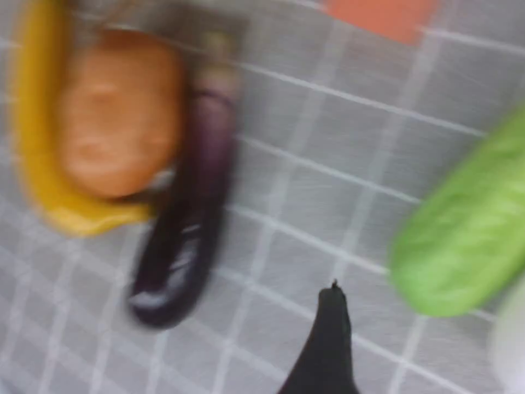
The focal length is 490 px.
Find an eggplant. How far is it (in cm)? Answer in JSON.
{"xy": [179, 250], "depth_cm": 27.9}
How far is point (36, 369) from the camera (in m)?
0.378
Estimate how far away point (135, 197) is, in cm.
30.0
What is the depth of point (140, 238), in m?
0.323
